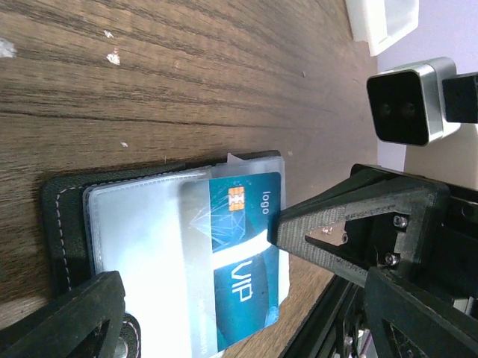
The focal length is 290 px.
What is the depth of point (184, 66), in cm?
13.3
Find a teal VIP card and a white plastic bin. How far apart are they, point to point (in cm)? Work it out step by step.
Teal VIP card: at (229, 214), depth: about 13.5 cm
White plastic bin: at (381, 22), depth: about 36.9 cm
Difference across the image: about 28.5 cm
Depth difference = 36.9 - 13.5 = 23.4 cm
Distance = sqrt(difference across the image^2 + depth difference^2) = sqrt(28.5^2 + 23.4^2) = 36.9 cm
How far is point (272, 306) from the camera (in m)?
0.162
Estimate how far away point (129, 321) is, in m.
0.099
